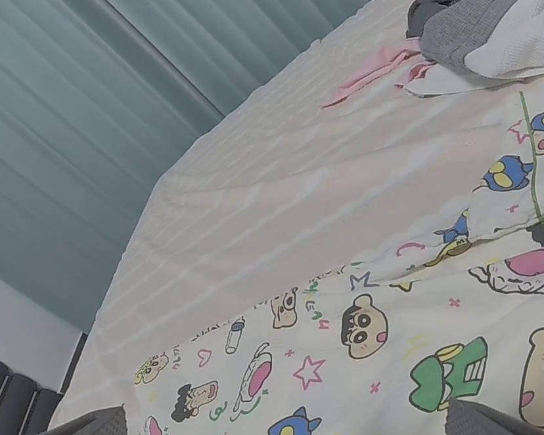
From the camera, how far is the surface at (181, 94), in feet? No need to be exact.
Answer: 4
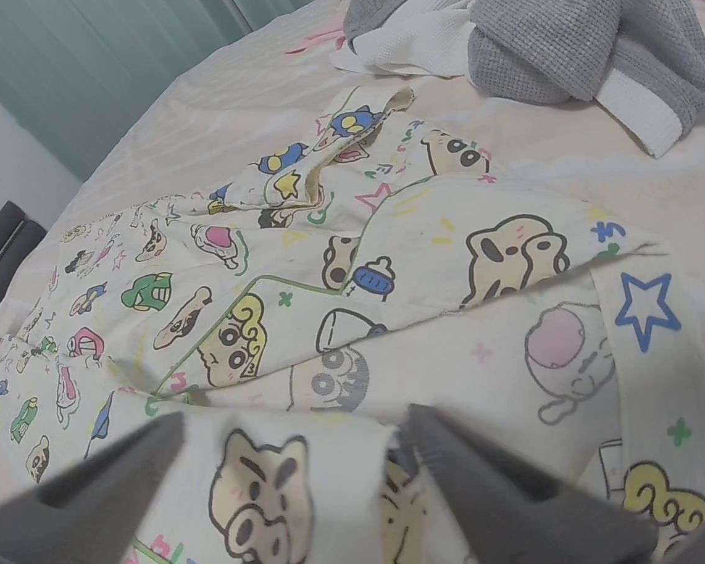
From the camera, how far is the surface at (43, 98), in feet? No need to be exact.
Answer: 4
